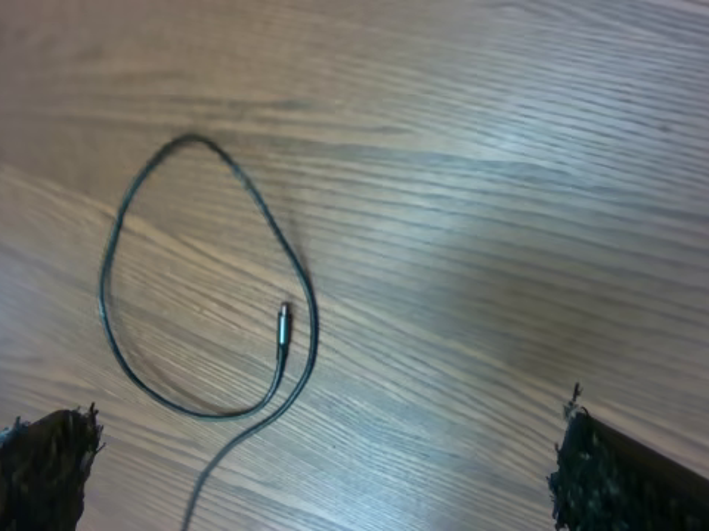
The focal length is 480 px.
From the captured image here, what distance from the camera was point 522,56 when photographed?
28.1cm

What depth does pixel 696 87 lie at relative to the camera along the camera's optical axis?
25.8 cm

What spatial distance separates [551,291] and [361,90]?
17.4 centimetres

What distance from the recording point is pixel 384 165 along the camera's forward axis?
314 millimetres

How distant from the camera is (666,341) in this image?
0.278 metres

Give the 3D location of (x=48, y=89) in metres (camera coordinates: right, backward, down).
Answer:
(-0.262, -0.393, -0.151)

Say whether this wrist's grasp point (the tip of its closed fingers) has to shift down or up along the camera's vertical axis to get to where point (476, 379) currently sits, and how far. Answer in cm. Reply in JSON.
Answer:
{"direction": "down", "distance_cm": 4.0}

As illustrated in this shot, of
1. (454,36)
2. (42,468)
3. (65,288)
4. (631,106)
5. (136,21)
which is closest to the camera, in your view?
(42,468)

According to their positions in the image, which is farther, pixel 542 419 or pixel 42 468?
pixel 542 419

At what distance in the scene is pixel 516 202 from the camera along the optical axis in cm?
29.3

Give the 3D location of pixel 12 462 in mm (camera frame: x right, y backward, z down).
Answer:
(-52, -69, 30)

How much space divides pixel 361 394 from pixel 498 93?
8.52 inches

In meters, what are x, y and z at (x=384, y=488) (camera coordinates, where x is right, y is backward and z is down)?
(0.021, -0.344, 0.160)

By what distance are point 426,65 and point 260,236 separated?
0.161 meters

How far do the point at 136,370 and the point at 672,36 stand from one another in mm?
437

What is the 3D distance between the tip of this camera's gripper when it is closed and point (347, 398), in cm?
25.7

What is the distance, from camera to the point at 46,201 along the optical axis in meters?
0.410

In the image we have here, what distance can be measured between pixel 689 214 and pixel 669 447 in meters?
0.135

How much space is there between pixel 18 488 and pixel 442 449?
0.963 feet

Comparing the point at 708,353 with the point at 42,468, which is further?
the point at 708,353

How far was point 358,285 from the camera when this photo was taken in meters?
0.330

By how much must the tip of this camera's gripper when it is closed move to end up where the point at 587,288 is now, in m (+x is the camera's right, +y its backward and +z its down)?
(0.141, -0.192, -0.021)

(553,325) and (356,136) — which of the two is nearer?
(553,325)

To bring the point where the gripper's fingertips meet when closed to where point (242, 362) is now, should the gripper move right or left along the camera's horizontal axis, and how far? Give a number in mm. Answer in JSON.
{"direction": "left", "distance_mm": 82}

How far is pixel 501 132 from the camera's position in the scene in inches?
11.41

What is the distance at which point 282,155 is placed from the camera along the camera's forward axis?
33.5cm

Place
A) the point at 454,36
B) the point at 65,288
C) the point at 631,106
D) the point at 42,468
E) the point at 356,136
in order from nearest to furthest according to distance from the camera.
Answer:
the point at 42,468, the point at 631,106, the point at 454,36, the point at 356,136, the point at 65,288
